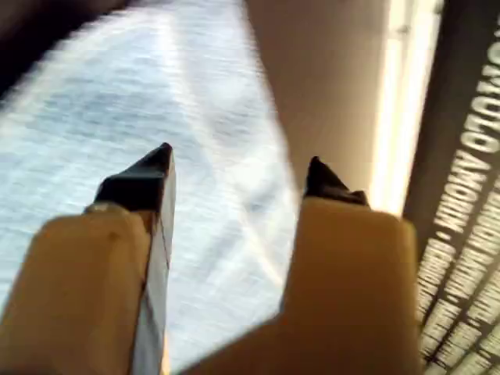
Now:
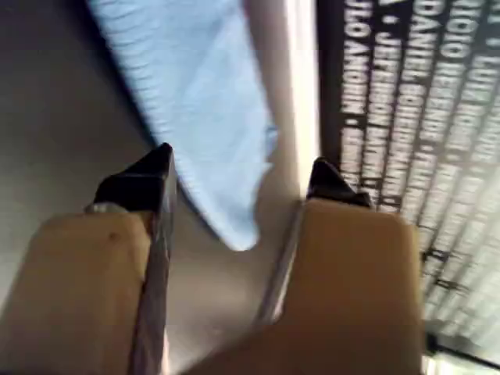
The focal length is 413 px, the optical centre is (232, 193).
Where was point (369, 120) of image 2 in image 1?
[467, 241]
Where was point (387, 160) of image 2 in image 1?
[482, 286]
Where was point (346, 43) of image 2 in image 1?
[455, 153]
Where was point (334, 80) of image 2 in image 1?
[428, 187]
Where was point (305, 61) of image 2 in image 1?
[389, 178]
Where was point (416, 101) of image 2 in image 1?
out of view
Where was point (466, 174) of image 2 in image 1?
out of view
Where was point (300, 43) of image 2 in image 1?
[387, 159]
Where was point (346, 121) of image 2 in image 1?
[434, 233]
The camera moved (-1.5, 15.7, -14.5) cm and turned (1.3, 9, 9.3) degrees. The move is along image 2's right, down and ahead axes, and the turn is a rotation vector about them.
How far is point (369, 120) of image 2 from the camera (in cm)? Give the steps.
Same point in image 1: (467, 241)
Lens distortion: small
With the camera's turn undone = (467, 241) rotated by (-1.3, -9, -9.3) degrees = (393, 216)
Shift in y = 216 - 120 = 96 px
Pixels from centre = 216 - 193 = 23 px
Depth = (focal length * move down - pixels from centre * move ahead) / shift = (413 * 15.7 - 23 * (-14.5)) / 96 = (6484.1 - (-333.5)) / 96 = 6817.6 / 96 = 71.0 cm
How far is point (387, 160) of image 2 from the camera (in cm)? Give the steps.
Same point in image 1: (482, 286)
Lens distortion: small
With the camera's turn undone = (482, 286) rotated by (-1.3, -9, -9.3) degrees = (413, 255)
Shift in y = 255 - 160 = 95 px
Pixels from centre = 255 - 193 = 62 px
Depth = (focal length * move down - pixels from centre * move ahead) / shift = (413 * 15.7 - 62 * (-14.5)) / 95 = (6484.1 - (-899)) / 95 = 7383.1 / 95 = 77.7 cm
